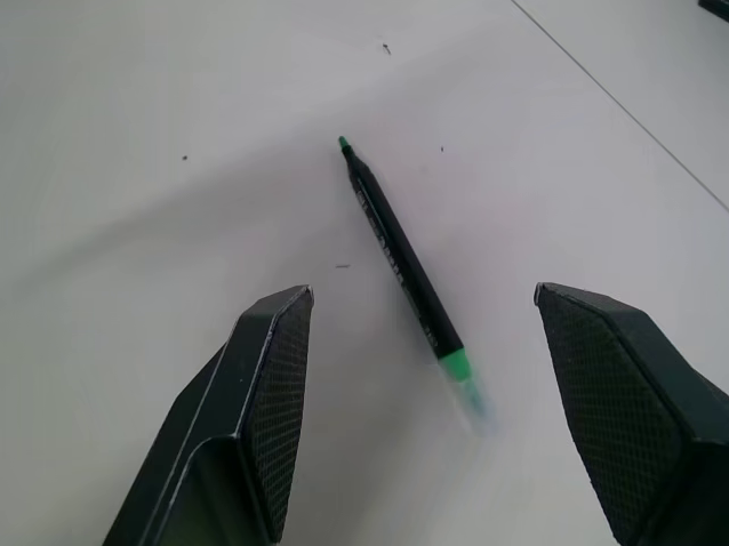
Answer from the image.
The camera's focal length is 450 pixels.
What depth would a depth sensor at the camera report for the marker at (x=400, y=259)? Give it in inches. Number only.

6.8

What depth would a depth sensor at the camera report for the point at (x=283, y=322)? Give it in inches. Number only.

3.0

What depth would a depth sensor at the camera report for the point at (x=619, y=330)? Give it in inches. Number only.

2.8

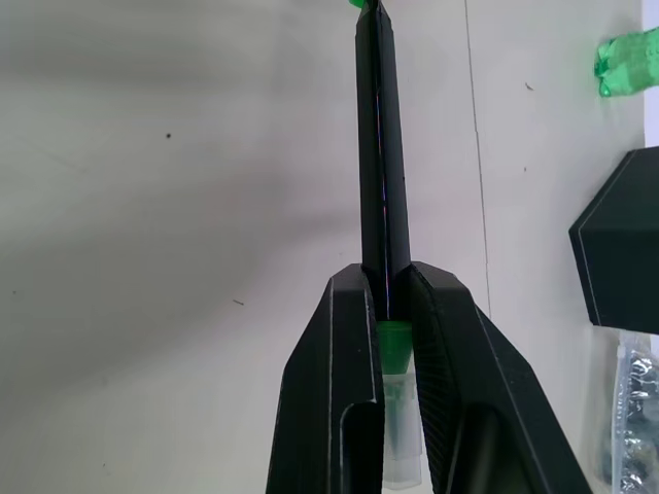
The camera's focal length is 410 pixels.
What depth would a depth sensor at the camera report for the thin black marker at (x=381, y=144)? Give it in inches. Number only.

3.8

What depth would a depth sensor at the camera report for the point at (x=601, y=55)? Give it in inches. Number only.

17.0

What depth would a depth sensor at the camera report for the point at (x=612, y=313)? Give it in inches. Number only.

16.3

